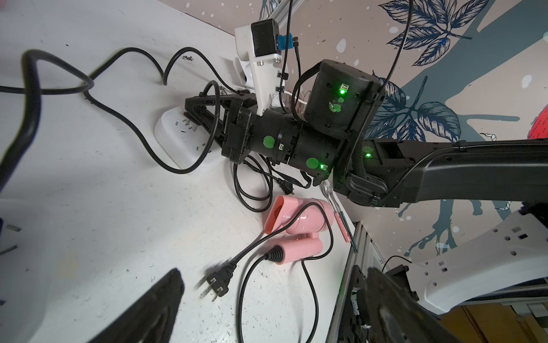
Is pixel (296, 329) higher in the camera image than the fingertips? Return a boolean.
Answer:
false
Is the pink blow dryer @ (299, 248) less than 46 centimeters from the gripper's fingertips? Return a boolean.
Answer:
true
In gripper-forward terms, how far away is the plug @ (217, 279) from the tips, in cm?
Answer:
approximately 8.7 centimeters
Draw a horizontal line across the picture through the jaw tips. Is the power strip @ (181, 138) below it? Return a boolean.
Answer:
false
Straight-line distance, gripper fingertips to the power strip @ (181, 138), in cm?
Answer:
approximately 22.5 centimeters
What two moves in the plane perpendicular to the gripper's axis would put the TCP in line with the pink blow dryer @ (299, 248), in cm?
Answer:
right: 4.8 centimeters, down: 18.6 centimeters
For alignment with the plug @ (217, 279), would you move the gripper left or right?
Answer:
left
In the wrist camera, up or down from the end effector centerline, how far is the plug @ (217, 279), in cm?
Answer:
down: 12.8 centimeters
